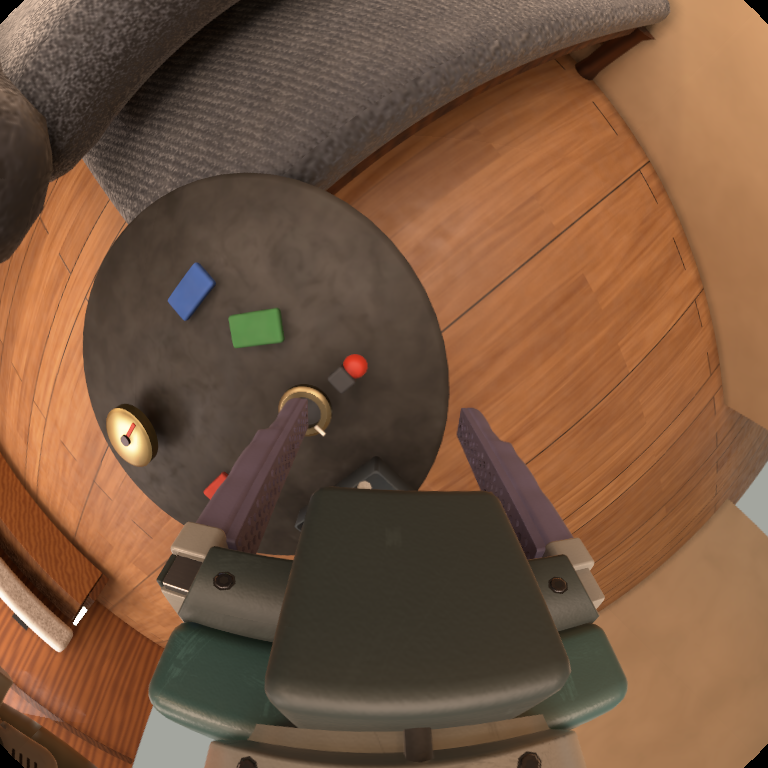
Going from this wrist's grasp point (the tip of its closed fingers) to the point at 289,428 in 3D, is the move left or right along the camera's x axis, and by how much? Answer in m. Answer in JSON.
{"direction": "left", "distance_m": 0.041}

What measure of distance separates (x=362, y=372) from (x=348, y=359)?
0.018m

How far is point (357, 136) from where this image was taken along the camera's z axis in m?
0.283

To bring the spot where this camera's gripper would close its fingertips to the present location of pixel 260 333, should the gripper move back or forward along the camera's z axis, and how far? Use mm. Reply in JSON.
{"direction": "forward", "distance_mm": 153}

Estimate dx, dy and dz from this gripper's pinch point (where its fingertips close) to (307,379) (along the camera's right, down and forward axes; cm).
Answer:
(-8.6, -2.3, 18.3)

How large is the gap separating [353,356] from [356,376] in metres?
0.019

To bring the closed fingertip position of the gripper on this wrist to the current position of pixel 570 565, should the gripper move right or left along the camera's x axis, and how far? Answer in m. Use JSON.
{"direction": "right", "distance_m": 0.042}

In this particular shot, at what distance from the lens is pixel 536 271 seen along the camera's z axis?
73.6 centimetres

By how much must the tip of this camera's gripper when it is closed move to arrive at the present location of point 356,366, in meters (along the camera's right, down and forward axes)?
(-0.026, -0.034, 0.129)

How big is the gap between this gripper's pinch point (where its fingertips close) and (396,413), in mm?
200

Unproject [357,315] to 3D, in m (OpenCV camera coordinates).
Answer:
(-0.028, -0.072, 0.328)

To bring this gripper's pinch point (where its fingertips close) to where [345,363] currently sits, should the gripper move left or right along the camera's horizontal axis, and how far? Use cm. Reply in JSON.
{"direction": "left", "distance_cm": 3.7}

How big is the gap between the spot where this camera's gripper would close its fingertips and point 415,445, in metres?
0.224

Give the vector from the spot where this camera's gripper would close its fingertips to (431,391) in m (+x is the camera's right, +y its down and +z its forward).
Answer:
(0.054, -0.009, 0.190)

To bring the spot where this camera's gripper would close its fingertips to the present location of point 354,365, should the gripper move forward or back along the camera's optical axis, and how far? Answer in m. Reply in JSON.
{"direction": "forward", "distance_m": 0.129}

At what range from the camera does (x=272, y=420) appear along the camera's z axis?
36.8cm

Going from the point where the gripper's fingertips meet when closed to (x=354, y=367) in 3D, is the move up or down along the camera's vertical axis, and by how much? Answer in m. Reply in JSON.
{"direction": "up", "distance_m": 0.033}

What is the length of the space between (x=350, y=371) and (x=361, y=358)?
0.64 inches

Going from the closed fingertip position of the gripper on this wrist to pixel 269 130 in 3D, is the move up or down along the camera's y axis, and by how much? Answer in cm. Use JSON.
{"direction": "up", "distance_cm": 30.0}

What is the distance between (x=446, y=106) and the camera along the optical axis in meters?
0.357
